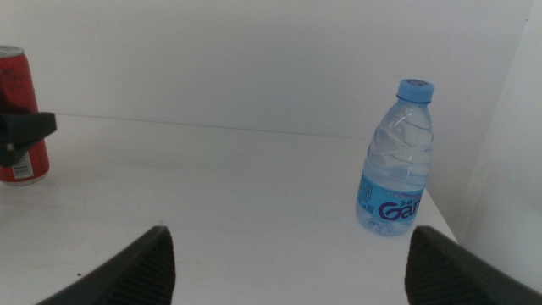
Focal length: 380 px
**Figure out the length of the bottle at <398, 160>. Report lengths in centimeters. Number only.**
16

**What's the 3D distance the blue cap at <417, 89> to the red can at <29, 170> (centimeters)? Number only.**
43

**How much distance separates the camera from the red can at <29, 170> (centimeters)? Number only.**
44

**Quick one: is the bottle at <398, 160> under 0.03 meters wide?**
no

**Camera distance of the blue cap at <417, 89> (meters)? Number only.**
0.34

